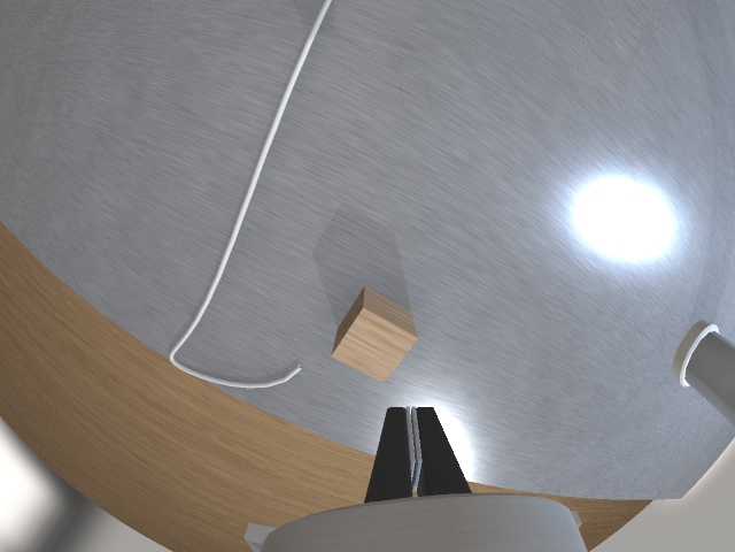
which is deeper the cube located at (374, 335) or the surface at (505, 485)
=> surface at (505, 485)
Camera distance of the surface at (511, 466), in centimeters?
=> 29.4
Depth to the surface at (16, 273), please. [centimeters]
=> 124.7
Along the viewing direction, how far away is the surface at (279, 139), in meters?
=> 0.200
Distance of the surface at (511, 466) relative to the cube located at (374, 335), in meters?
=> 0.260
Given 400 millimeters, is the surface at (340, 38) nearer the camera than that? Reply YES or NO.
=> YES
